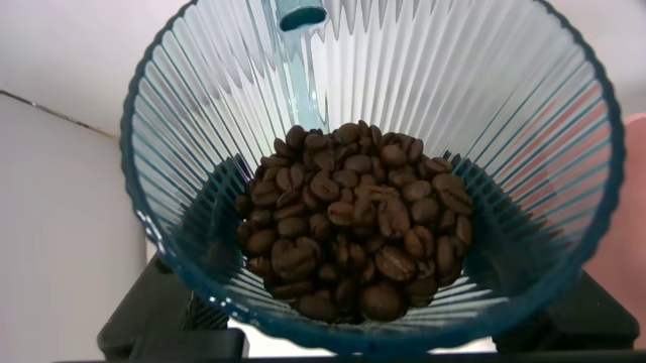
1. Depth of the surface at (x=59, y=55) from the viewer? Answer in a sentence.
The surface at (x=59, y=55) lies at roughly 32.6 cm from the camera.
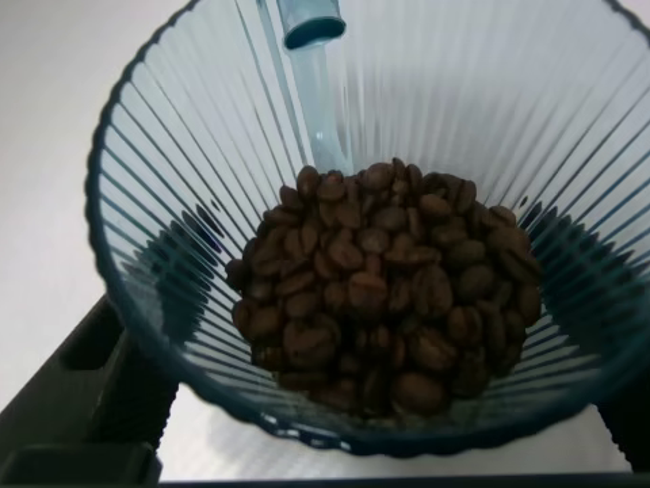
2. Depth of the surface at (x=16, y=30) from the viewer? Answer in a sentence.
The surface at (x=16, y=30) lies at roughly 24.6 cm from the camera.
